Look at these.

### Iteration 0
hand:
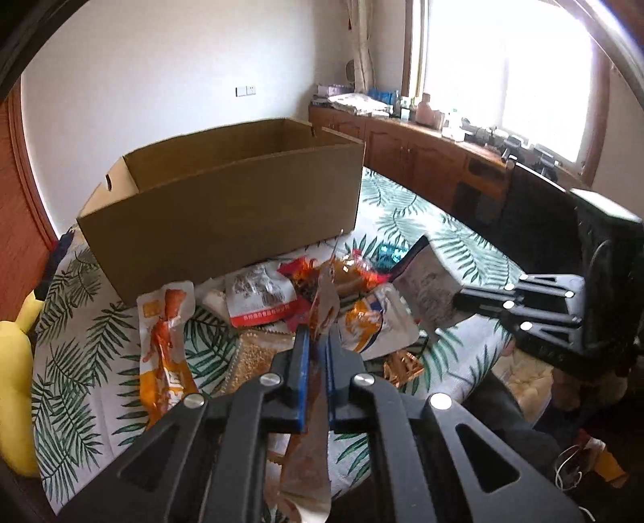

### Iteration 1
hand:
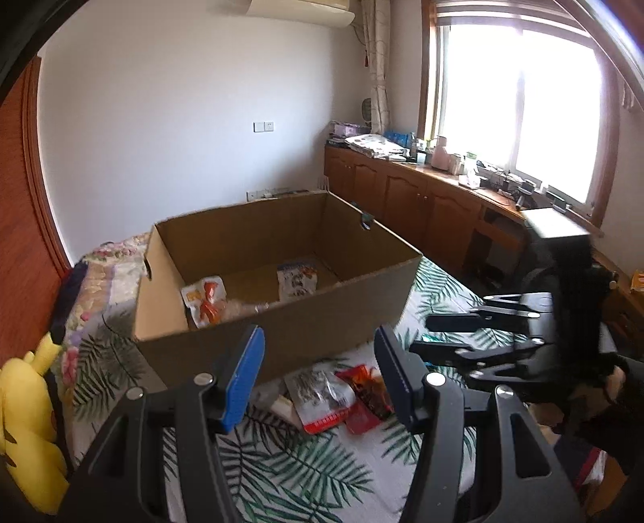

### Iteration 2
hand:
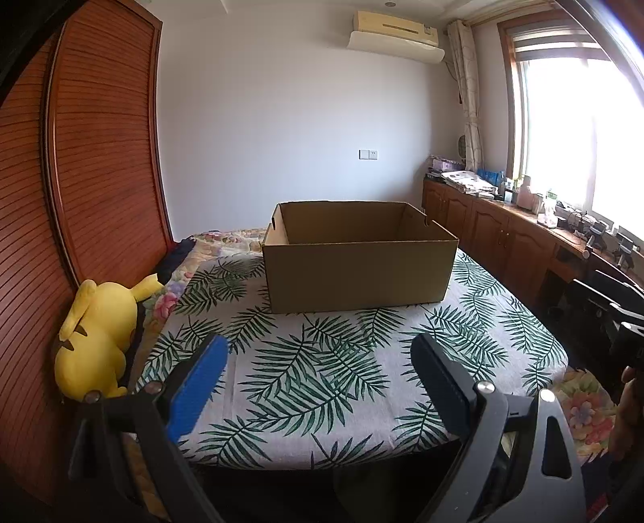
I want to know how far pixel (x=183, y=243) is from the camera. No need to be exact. 119 cm
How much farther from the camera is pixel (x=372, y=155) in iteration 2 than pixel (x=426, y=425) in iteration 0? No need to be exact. 201 cm
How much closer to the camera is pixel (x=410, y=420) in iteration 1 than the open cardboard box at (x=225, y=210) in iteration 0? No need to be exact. 15 cm
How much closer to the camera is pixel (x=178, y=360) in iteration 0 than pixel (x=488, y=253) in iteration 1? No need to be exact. 125 cm
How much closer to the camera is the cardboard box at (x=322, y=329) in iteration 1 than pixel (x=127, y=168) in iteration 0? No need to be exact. 4 cm
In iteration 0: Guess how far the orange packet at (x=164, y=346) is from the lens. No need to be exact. 17 cm
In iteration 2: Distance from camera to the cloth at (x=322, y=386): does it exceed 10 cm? yes
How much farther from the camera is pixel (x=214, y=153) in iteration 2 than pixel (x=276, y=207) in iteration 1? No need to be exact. 148 cm
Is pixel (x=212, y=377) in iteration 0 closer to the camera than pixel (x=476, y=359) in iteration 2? yes
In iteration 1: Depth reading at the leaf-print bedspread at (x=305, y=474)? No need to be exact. 17 cm
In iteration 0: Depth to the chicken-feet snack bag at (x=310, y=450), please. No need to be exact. 9 cm
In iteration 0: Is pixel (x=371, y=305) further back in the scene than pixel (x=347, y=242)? no
